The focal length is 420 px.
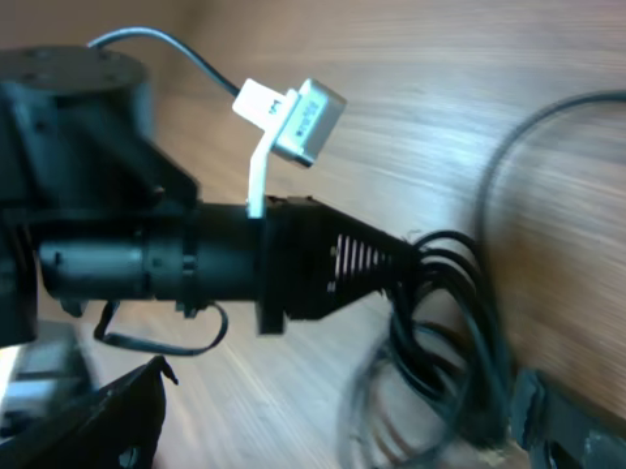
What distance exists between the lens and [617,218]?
220 millimetres

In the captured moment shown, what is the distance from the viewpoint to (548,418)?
0.256 feet

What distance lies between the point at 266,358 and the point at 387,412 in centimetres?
15.5

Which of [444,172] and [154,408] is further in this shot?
[444,172]

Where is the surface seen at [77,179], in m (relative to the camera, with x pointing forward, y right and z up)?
(0.181, -0.097, 0.023)

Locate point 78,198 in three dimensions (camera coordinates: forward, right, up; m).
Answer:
(0.187, -0.099, 0.015)

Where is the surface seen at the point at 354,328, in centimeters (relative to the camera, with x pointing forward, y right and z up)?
(34.8, 3.4, -7.8)

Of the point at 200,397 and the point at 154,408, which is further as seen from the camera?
the point at 200,397

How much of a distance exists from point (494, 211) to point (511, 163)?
0.034m

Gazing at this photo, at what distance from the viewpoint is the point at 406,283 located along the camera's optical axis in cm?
25.9

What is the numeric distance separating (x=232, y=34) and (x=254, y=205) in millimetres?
508

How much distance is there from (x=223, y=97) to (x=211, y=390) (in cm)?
39.4

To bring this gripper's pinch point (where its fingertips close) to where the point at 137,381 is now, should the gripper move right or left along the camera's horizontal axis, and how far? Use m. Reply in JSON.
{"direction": "left", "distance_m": 0.041}

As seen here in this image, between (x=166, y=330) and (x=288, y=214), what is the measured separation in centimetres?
46.1

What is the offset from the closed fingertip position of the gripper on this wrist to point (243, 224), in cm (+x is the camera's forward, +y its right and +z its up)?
(12.2, -4.2, 4.0)

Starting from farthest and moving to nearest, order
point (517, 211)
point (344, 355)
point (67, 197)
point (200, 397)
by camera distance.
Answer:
point (200, 397) > point (344, 355) > point (517, 211) > point (67, 197)

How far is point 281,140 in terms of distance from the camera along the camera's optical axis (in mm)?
222

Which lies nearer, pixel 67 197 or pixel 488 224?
pixel 67 197

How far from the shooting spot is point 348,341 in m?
0.349

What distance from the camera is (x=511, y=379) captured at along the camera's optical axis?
0.241 meters

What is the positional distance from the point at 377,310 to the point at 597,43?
234mm

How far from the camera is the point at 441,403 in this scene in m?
0.263

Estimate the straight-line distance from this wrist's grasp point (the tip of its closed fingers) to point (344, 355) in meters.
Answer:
0.264

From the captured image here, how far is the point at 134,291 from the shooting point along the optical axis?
21.2 cm

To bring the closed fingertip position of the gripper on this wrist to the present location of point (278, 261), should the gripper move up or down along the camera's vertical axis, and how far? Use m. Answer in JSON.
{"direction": "up", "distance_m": 0.021}

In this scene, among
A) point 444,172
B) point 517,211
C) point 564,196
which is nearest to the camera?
point 564,196

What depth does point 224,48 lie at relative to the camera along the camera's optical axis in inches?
25.34
